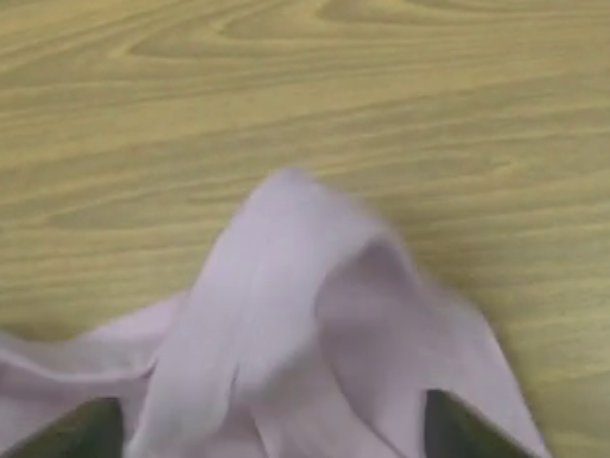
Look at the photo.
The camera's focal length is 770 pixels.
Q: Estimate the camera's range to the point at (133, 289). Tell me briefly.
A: Depth: 0.341 meters.
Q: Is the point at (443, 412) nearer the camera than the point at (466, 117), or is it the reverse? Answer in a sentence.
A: It looks like the point at (443, 412) is nearer.
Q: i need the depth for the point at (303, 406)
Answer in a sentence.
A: I'd say 0.308 meters.
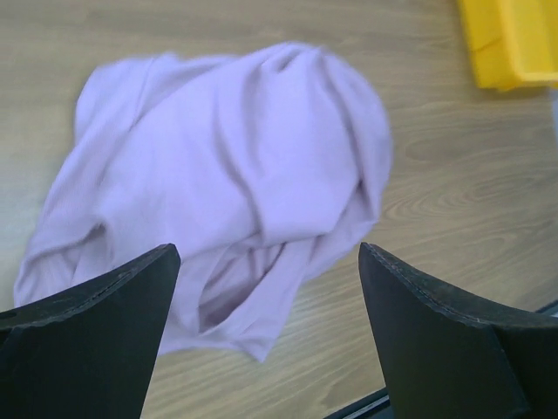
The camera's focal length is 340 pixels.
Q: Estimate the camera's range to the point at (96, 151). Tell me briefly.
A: Depth: 0.266 meters.
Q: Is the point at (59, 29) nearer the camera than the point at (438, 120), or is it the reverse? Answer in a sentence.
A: It looks like the point at (59, 29) is nearer.
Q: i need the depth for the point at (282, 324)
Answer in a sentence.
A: I'd say 0.318 meters.
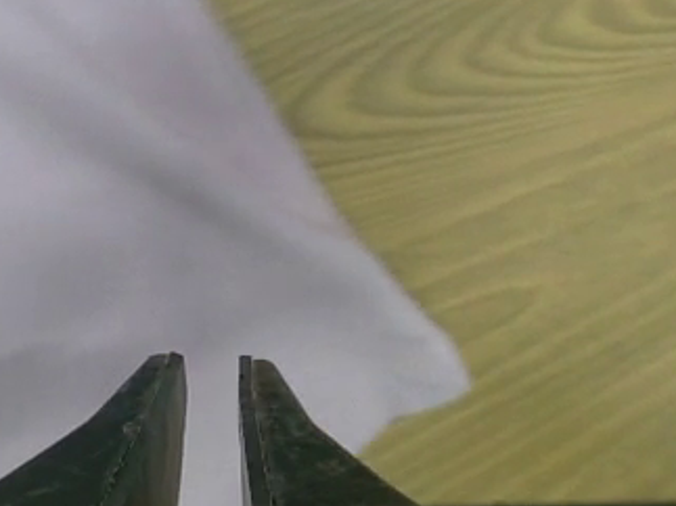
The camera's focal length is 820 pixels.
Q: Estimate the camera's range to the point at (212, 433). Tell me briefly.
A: Depth: 0.212 meters.
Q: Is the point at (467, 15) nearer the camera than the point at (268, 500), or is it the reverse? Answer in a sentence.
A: It looks like the point at (268, 500) is nearer.
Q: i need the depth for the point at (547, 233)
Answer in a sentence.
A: I'd say 0.261 meters.
